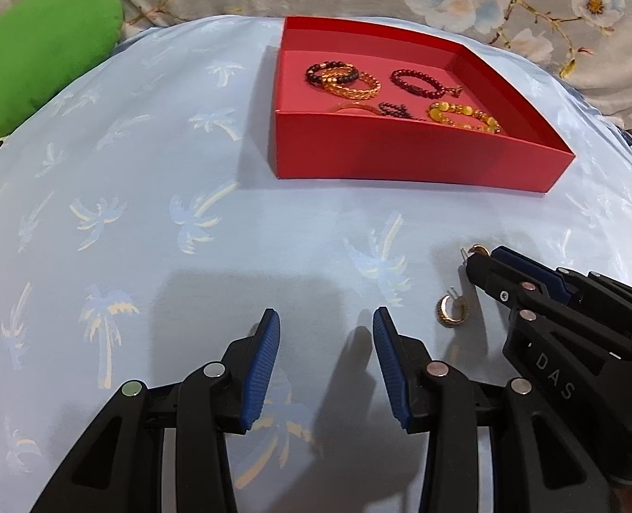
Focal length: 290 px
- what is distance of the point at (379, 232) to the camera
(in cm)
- 15.9cm
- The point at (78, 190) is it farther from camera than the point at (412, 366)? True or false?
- true
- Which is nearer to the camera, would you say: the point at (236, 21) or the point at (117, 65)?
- the point at (117, 65)
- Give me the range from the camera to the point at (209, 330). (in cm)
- 12.6cm
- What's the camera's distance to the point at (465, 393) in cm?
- 6.5cm
